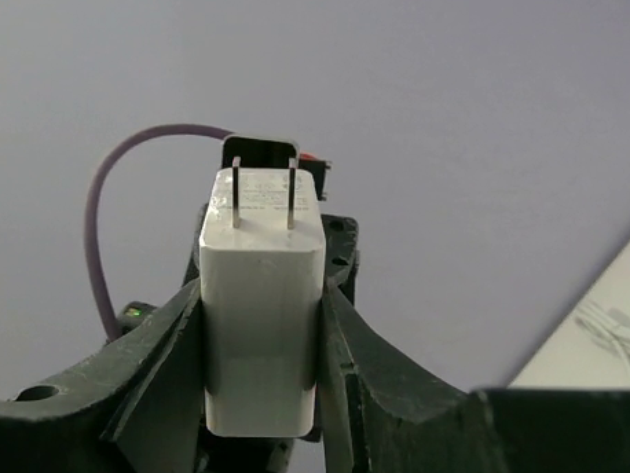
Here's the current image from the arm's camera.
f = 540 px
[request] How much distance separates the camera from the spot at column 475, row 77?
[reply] 71 centimeters.
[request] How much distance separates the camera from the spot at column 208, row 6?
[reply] 66 centimeters.
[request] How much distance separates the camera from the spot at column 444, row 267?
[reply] 73 centimeters.
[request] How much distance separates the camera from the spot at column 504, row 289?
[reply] 74 centimeters.
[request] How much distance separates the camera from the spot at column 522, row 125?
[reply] 72 centimeters.
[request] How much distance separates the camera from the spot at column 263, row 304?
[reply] 12 centimeters.
